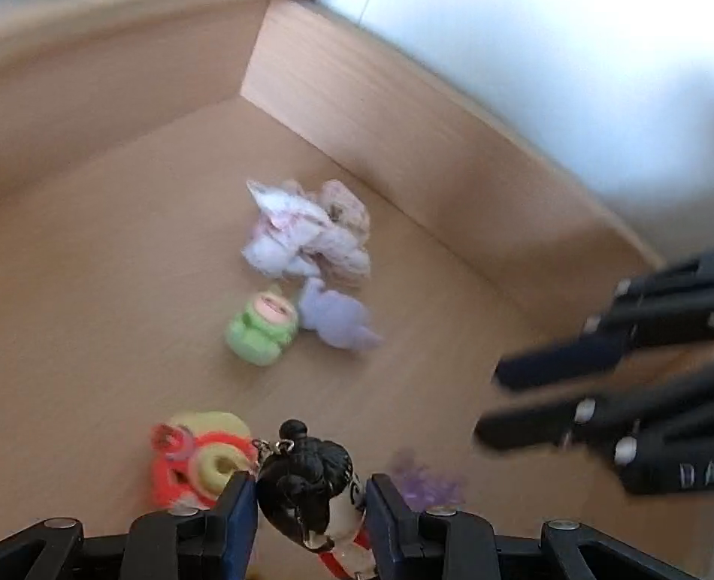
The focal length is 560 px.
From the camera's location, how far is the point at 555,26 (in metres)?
0.31

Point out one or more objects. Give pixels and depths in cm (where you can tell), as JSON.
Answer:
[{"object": "white wall", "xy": [643, 7], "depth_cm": 26.6}, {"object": "drawer", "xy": [4, 322]}]

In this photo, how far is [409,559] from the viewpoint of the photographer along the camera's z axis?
0.313 ft

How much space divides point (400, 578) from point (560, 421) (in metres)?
0.11

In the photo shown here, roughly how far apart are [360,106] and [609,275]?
8.01 inches

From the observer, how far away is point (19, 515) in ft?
0.58

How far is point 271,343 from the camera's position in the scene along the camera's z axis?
0.842ft

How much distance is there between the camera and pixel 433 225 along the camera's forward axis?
383 mm

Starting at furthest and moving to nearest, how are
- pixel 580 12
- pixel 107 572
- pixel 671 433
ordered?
pixel 580 12 → pixel 671 433 → pixel 107 572

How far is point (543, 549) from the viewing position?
0.09 metres

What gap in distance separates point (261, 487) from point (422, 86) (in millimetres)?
297

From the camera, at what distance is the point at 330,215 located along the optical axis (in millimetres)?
330

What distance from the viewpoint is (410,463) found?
0.855 feet

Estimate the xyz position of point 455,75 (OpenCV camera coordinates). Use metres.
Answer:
(0.072, -0.155, 0.381)

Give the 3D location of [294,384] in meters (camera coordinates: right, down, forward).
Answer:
(-0.030, 0.045, 0.266)

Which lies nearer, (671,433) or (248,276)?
(671,433)

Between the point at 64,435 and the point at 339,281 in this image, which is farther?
the point at 339,281

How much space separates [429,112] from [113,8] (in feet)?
0.67
